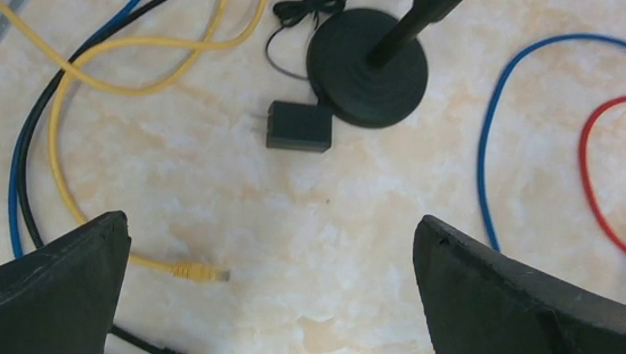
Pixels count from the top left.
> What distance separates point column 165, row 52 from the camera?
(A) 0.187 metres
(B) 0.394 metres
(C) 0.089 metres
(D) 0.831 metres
B
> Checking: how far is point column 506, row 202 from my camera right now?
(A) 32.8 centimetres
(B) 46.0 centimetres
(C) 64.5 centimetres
B
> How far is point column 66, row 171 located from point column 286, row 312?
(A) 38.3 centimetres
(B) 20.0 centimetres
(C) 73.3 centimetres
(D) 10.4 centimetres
B
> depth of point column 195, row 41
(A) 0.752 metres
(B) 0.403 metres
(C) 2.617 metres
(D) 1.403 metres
B
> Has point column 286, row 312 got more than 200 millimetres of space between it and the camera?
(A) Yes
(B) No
A
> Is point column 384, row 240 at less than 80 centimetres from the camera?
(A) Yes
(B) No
A
